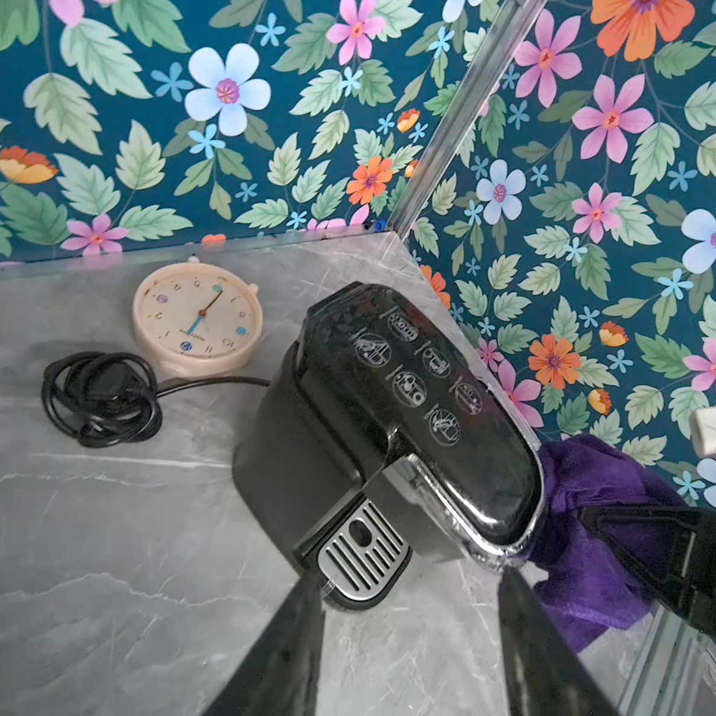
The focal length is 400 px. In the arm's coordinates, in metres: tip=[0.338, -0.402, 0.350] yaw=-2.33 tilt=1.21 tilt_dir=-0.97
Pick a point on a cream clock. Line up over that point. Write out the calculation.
Cream clock: pixel (200, 325)
Going straight down, the gripper lands at: (219, 673)
Offset right in the image ≈ -0.107 m
Offset up in the image ≈ 0.280 m
Image right, in the arm's axes = (cos(yaw), sin(yaw)) = (cos(-2.33), sin(-2.33)) = (-0.688, -0.725)
Image up, in the arm's axes = (-sin(yaw), cos(yaw)) = (0.725, -0.688)
Move = offset right * image right + offset up * image up = -0.107 * (-0.688, -0.725) + 0.280 * (0.725, -0.688) = (0.277, -0.115) m
Target = tip + move = (0.338, -0.402) + (0.277, -0.115) = (0.615, -0.517) m
Distance to move = sqrt(0.277^2 + (-0.115)^2) = 0.300 m
Already lined up (within 0.02 m)? 0.300 >= 0.02, so no
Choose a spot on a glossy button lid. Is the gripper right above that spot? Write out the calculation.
Glossy button lid: pixel (423, 395)
Going straight down, the gripper lands at: (219, 673)
Offset right in the image ≈ 0.051 m
Offset up in the image ≈ 0.122 m
Image right, in the arm's axes = (cos(yaw), sin(yaw)) = (cos(-2.33), sin(-2.33)) = (-0.688, -0.725)
Image up, in the arm's axes = (-sin(yaw), cos(yaw)) = (0.725, -0.688)
Move = offset right * image right + offset up * image up = 0.051 * (-0.688, -0.725) + 0.122 * (0.725, -0.688) = (0.053, -0.121) m
Target = tip + move = (0.338, -0.402) + (0.053, -0.121) = (0.391, -0.523) m
Distance to move = sqrt(0.053^2 + (-0.121)^2) = 0.132 m
Lined up (within 0.02 m)? 0.132 >= 0.02, so no
